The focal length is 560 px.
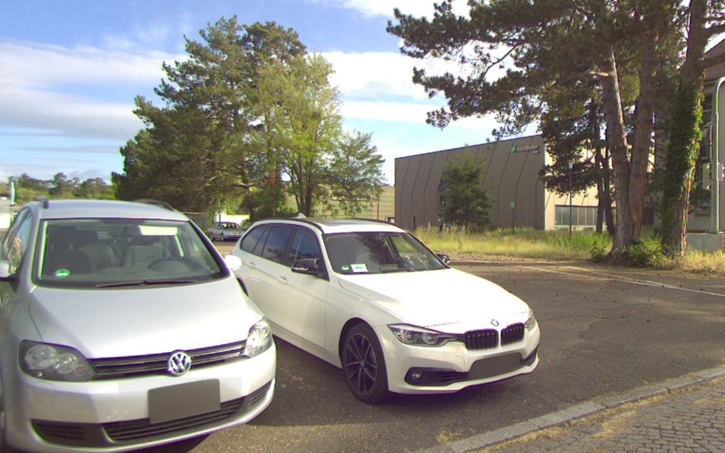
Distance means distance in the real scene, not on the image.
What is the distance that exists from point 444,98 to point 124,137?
6274 cm

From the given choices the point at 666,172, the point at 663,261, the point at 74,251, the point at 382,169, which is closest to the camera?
the point at 74,251

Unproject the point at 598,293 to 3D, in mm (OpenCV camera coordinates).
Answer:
(4348, 1185, 10042)

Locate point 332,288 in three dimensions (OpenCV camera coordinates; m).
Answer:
(-0.27, 0.54, 5.17)

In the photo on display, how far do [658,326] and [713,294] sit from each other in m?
3.73

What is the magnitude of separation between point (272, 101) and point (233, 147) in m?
4.59

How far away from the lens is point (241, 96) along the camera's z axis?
159 feet

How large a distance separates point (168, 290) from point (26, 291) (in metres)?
0.84

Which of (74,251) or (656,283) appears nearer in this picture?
(74,251)

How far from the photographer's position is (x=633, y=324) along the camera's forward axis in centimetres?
753

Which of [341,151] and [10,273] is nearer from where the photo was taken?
[10,273]

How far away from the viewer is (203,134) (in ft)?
143

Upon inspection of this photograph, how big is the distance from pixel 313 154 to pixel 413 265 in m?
42.5

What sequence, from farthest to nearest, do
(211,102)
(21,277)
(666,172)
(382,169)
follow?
(211,102) → (382,169) → (666,172) → (21,277)

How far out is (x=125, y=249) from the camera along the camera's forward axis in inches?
214

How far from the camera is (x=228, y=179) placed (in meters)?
50.6

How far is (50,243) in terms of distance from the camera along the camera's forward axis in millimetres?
6074

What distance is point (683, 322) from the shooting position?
7.67 meters

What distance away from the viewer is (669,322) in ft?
25.0

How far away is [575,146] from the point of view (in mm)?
40427

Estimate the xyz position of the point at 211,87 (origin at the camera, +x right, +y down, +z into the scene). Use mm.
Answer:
(-11926, -10658, 45545)

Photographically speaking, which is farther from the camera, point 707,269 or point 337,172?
point 337,172

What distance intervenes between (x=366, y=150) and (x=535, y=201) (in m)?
21.5
